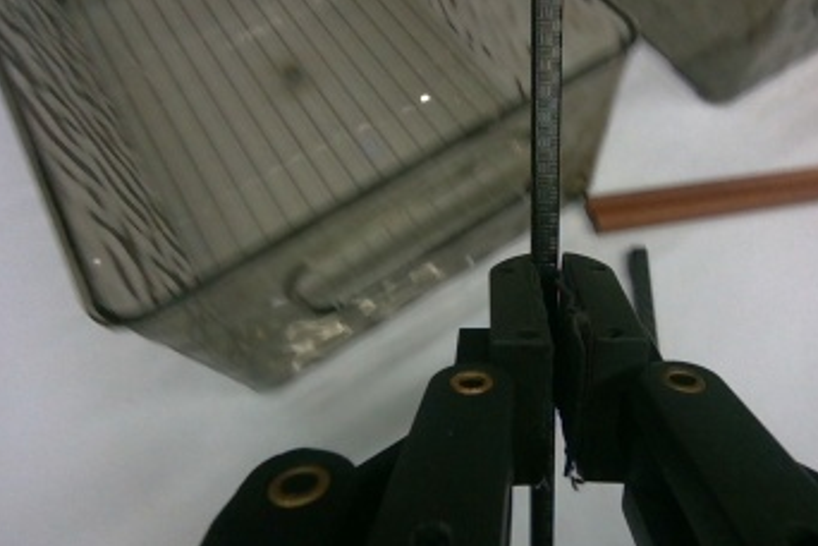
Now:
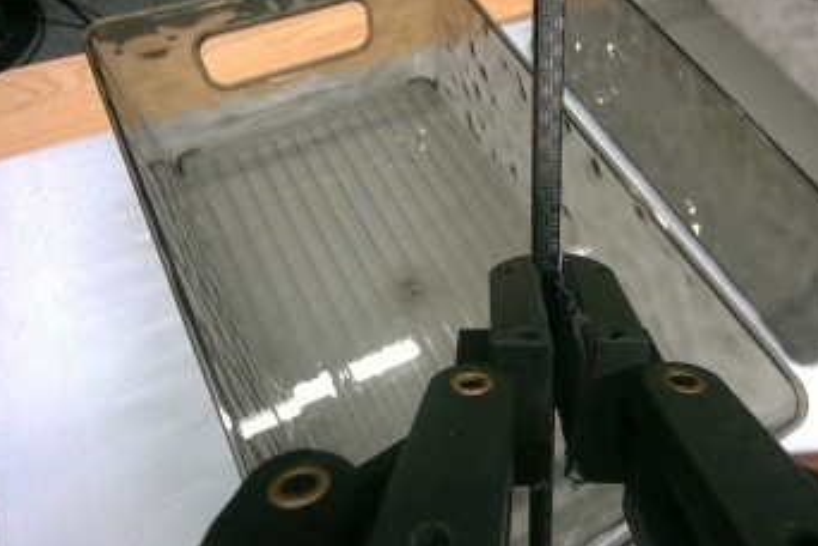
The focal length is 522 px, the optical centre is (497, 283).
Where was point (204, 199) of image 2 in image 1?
[85, 19]
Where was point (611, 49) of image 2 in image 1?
out of view
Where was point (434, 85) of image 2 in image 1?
out of view
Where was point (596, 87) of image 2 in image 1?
out of view
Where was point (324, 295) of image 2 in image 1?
[207, 91]
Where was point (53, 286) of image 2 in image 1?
out of view
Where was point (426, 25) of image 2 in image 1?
out of view
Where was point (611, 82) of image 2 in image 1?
out of view
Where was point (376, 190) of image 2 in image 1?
out of view
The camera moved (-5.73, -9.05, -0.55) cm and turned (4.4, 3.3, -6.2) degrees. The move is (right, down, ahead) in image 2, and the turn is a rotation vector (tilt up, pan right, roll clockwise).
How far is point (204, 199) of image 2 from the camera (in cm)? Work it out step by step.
Match in image 1: (85, 19)
Lens distortion: small
With the camera's turn undone = (85, 19) rotated by (-4.4, -3.3, 6.2) degrees = (81, 13)
Disparity in y = 13 − 199 = -186 px
Pixels from centre = 13 − 283 = -270 px
Depth = (focal length × move down − pixels from centre × move ahead) / disparity = (522 × (-9.05) − (-270) × (-0.55)) / (-186) = (-4724.1 − 148.5) / (-186) = -4872.6 / (-186) = 26.2 cm
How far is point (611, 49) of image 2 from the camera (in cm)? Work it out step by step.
Match in image 1: out of view, so can't triangulate
Estimated depth ≈ 27.1 cm
